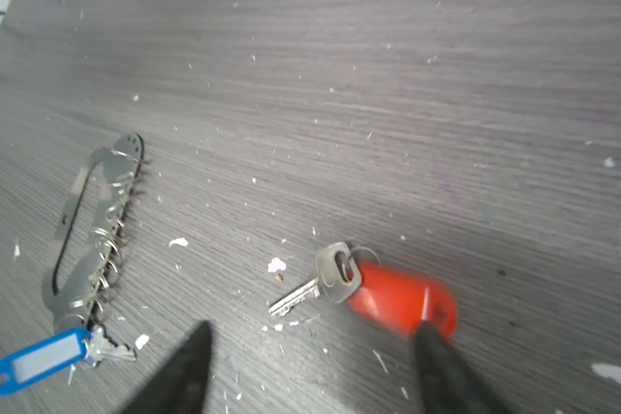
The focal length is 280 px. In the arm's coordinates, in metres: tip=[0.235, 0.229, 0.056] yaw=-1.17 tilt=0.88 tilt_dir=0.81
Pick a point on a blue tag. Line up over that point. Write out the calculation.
Blue tag: at (36, 358)
Where the gripper would land: (353, 316)
Gap right in the image ~ -0.199 m
Gap up in the image ~ -0.029 m
Image right, in the arm's axes = (cos(yaw), sin(yaw)) = (cos(-1.17), sin(-1.17)) = (0.390, -0.921)
Image up, in the arm's axes = (-sin(yaw), cos(yaw)) = (0.921, 0.390)
Move = gap right * image right + gap up * image up = -0.199 * (0.390, -0.921) + (-0.029) * (0.921, 0.390) = (-0.104, 0.172) m
Target = tip + move = (0.235, 0.229) + (-0.104, 0.172) = (0.131, 0.401) m
Distance to move = sqrt((-0.104)**2 + 0.172**2) = 0.201 m
Lined up before the move (within 0.02 m)? 0.201 >= 0.02, so no
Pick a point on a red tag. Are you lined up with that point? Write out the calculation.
Red tag: at (402, 299)
Where the gripper would land: (353, 316)
Gap right in the image ~ 0.024 m
Gap up in the image ~ 0.007 m
Image right, in the arm's axes = (cos(yaw), sin(yaw)) = (cos(-1.17), sin(-1.17)) = (0.390, -0.921)
Image up, in the arm's axes = (-sin(yaw), cos(yaw)) = (0.921, 0.390)
Move = gap right * image right + gap up * image up = 0.024 * (0.390, -0.921) + 0.007 * (0.921, 0.390) = (0.016, -0.019) m
Target = tip + move = (0.235, 0.229) + (0.016, -0.019) = (0.251, 0.210) m
Distance to move = sqrt(0.016**2 + (-0.019)**2) = 0.025 m
Lined up (within 0.02 m)? 0.025 >= 0.02, so no
